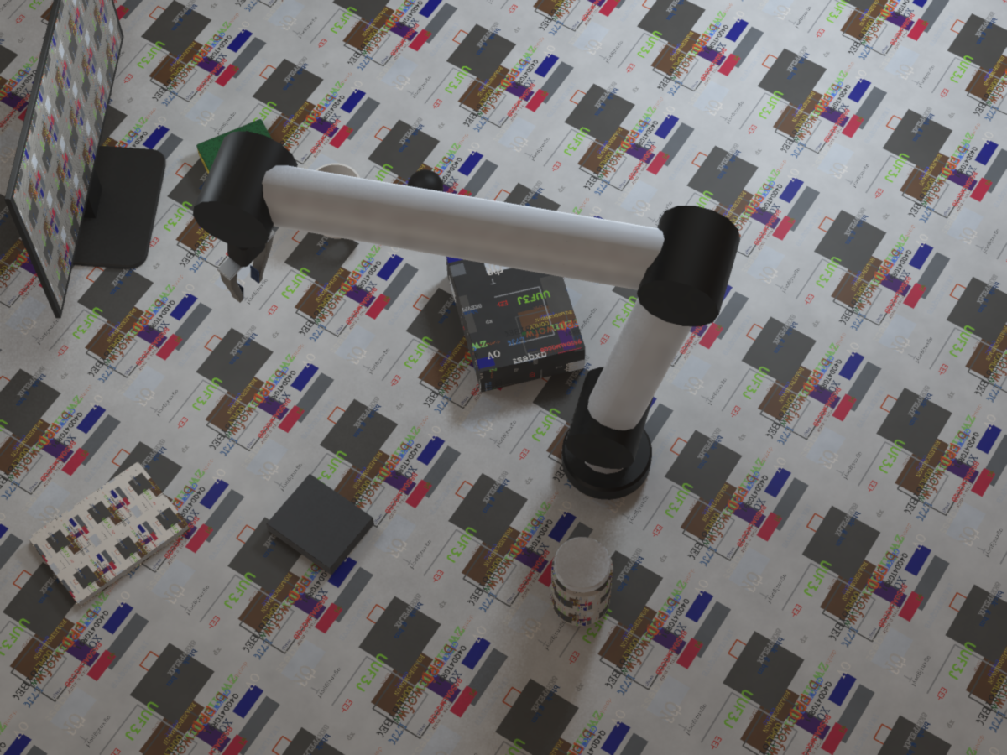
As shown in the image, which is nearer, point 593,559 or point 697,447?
point 593,559

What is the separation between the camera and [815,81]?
319.2 cm

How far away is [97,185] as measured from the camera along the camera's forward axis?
307.1 centimetres

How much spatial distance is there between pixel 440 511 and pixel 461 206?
620 mm

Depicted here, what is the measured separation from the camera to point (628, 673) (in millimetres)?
2726

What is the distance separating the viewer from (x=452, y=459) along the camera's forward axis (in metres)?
2.883

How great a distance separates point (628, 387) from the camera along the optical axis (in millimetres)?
2581

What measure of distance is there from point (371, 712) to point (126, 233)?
872mm

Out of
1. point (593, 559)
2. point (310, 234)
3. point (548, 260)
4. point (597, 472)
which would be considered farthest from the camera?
point (310, 234)

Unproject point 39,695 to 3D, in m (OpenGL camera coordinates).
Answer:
(-0.642, -0.441, -2.721)

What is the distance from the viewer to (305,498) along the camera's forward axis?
2828 millimetres

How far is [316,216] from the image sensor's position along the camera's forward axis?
240.5 cm

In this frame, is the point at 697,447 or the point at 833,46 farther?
the point at 833,46

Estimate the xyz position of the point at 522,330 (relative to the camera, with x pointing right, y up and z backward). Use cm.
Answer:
(2.8, 6.9, -290.8)

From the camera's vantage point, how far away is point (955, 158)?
10.234ft

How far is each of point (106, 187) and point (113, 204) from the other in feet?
0.114

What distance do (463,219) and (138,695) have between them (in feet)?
2.810

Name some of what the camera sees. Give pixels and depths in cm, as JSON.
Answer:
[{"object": "box", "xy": [320, 523], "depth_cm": 280.9}, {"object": "monitor", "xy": [68, 164], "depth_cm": 286.4}]
